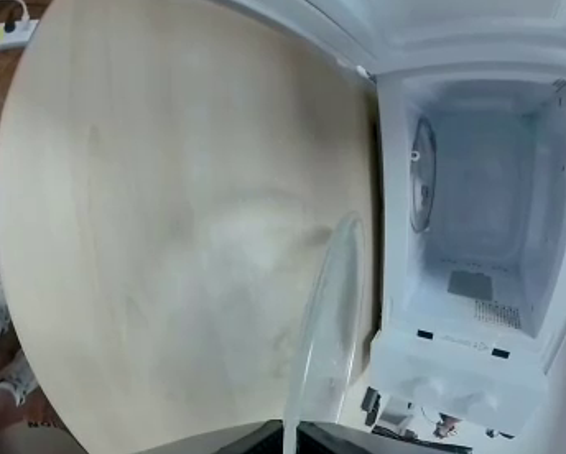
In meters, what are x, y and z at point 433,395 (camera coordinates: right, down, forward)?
(0.199, 0.204, 0.240)

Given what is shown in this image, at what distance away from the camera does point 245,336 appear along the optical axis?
152 mm

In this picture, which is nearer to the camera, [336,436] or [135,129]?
[336,436]

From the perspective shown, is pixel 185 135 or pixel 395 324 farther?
pixel 395 324

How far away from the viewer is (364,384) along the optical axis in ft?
1.193

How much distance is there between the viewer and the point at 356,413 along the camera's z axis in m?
0.350

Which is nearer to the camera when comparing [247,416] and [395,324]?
[247,416]

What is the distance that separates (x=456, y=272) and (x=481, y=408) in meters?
0.242

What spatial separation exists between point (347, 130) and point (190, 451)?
279 mm

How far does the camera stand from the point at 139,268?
103mm

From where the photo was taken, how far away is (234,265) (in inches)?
5.77

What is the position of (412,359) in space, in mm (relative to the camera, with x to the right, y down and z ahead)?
(173, 164, 271)

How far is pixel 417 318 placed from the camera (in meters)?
0.292

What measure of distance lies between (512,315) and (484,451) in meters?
2.817

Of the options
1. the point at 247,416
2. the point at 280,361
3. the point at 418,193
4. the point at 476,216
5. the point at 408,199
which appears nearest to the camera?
the point at 247,416

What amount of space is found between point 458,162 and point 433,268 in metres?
0.207

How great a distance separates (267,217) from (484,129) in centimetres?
45.9

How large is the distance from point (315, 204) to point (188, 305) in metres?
0.133

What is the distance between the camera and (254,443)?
0.220 ft

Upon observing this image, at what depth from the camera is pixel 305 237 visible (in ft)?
0.667

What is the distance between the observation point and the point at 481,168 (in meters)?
0.401

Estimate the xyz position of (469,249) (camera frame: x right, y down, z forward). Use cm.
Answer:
(37.0, 2.3, 43.3)

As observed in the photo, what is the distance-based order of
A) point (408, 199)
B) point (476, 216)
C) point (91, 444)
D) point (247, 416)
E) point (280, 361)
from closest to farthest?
1. point (91, 444)
2. point (247, 416)
3. point (280, 361)
4. point (408, 199)
5. point (476, 216)
